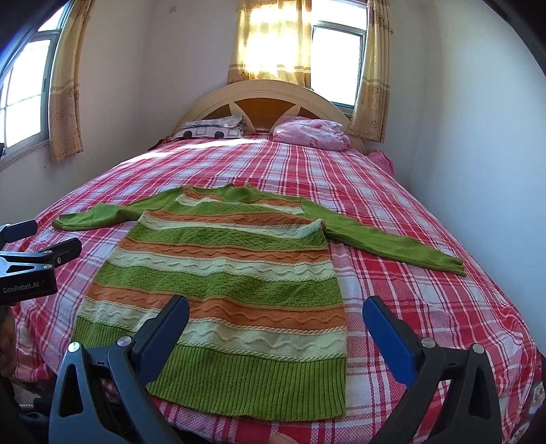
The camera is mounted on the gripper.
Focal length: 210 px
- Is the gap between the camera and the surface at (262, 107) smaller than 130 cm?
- Nope.
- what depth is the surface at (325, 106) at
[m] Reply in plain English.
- The surface at (325, 106) is at a depth of 1.57 m.
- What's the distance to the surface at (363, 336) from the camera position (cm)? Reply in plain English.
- From where the picture was taken, the surface at (363, 336) is about 23 cm away.
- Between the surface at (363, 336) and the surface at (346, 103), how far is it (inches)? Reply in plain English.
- The surface at (346, 103) and the surface at (363, 336) are 82 in apart.
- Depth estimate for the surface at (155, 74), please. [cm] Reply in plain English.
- The surface at (155, 74) appears at a camera distance of 146 cm.
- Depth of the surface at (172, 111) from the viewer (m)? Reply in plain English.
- Relative to the camera, the surface at (172, 111) sits at a depth of 1.71 m.
